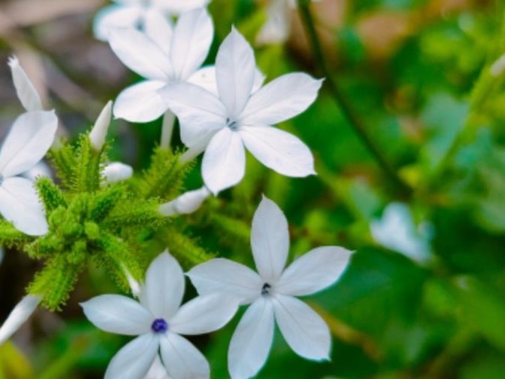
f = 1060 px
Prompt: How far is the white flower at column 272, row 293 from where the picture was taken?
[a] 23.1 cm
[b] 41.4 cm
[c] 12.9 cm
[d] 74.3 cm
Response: [c] 12.9 cm

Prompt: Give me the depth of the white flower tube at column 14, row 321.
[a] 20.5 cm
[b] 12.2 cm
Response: [b] 12.2 cm

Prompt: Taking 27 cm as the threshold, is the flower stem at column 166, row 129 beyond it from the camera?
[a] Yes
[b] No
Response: [b] No

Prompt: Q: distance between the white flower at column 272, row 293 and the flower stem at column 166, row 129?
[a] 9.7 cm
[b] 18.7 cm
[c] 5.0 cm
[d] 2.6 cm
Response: [d] 2.6 cm

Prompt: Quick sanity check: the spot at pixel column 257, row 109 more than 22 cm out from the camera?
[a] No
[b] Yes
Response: [a] No

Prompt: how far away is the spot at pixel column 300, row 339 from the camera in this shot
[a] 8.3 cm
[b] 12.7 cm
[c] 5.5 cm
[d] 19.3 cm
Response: [b] 12.7 cm

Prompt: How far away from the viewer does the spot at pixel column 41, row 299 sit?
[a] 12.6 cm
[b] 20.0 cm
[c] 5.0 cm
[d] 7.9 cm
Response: [a] 12.6 cm

